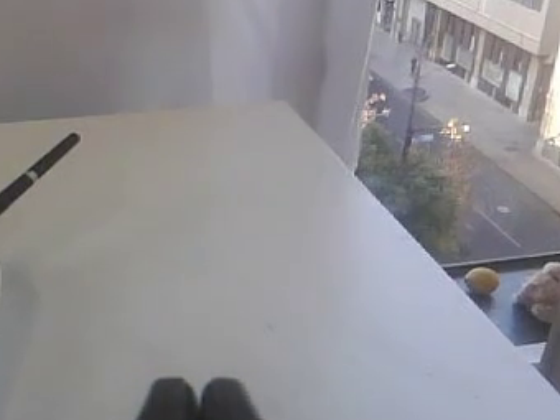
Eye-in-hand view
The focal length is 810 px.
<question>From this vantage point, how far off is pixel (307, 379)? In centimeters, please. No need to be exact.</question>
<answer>41</answer>
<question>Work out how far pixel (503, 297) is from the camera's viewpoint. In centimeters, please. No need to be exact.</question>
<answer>184</answer>
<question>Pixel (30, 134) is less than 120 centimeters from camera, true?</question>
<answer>yes</answer>
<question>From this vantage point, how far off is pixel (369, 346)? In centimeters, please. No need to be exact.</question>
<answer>44</answer>
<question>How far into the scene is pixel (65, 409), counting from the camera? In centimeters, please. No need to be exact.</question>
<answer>38</answer>
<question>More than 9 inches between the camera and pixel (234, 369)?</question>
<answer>yes</answer>
